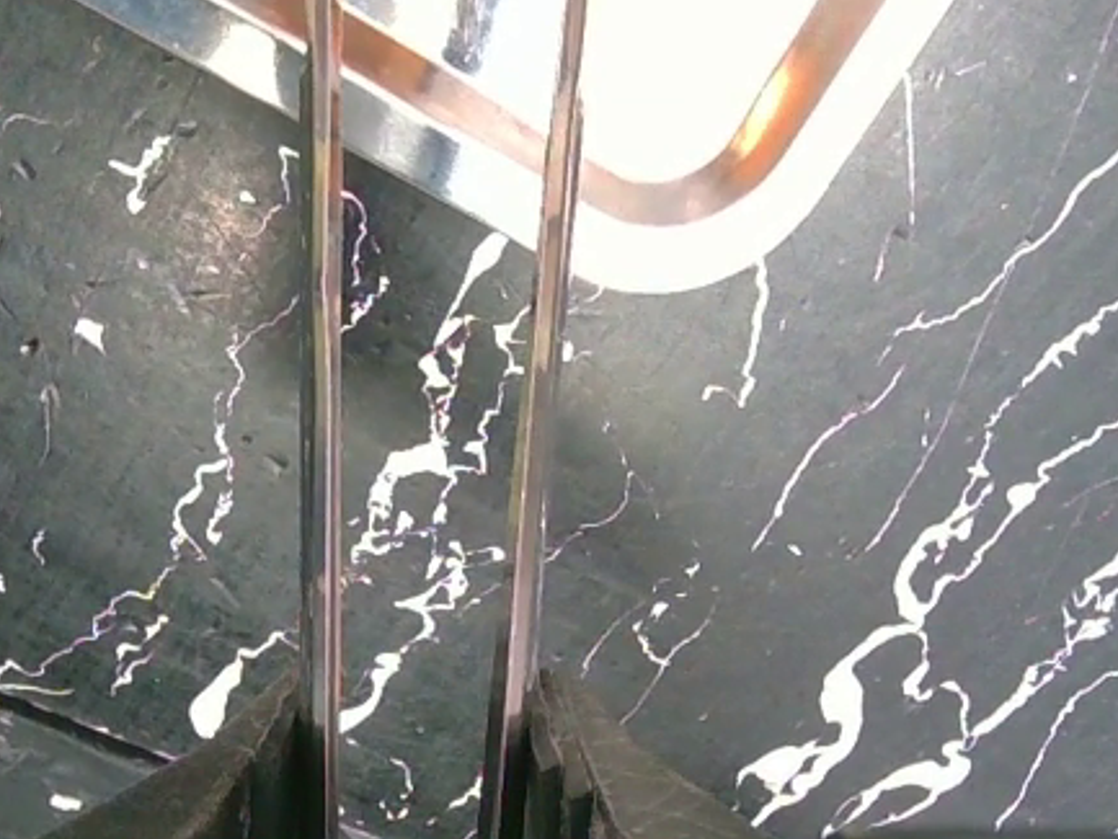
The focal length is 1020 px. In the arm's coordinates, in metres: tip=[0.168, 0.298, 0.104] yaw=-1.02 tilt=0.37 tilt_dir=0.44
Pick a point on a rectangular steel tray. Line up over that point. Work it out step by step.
Rectangular steel tray: at (744, 60)
Spot straight below the gripper: (416, 447)
Error right in the picture ~ 0.063 m
Error up in the picture ~ 0.080 m
Picture right, in the arm's axes = (cos(yaw), sin(yaw)) = (cos(-1.02), sin(-1.02)) = (0.523, -0.852)
Picture up, in the arm's axes = (-sin(yaw), cos(yaw)) = (0.852, 0.523)
Move = error right * picture right + error up * picture up = 0.063 * (0.523, -0.852) + 0.080 * (0.852, 0.523) = (0.101, -0.012) m
Goal = tip + move = (0.168, 0.298) + (0.101, -0.012) = (0.269, 0.286) m
Distance to move = sqrt(0.101**2 + (-0.012)**2) = 0.102 m
Lined up already (within 0.02 m)? 0.102 >= 0.02, so no
